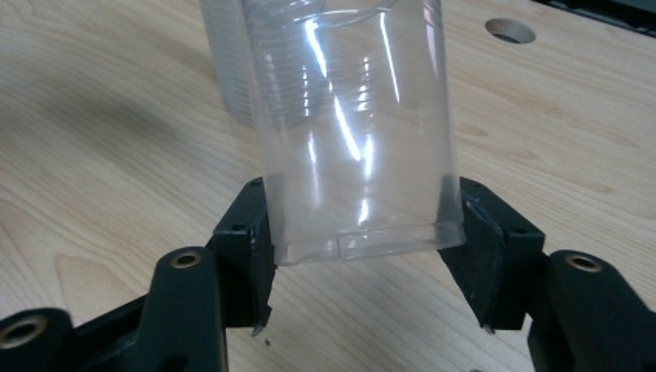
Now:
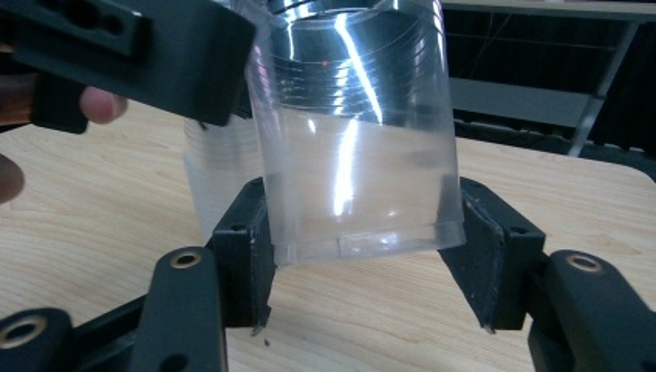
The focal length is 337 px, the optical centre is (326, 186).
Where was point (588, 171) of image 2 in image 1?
out of view
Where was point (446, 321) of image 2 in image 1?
hidden
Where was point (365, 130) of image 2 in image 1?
moved
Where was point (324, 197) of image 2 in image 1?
moved
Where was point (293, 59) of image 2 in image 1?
moved
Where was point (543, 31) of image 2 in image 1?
out of view
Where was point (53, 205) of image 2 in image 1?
[73, 18]
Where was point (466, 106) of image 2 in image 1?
out of view
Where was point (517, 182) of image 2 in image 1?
[616, 76]
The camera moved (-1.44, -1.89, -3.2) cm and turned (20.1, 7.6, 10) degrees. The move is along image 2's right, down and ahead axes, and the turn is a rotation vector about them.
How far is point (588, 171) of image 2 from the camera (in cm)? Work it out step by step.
Match in image 1: out of view, so can't triangulate
Estimated depth: about 40.5 cm
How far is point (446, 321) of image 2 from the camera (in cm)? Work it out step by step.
Match in image 1: hidden, so can't triangulate
Estimated depth: about 22.4 cm
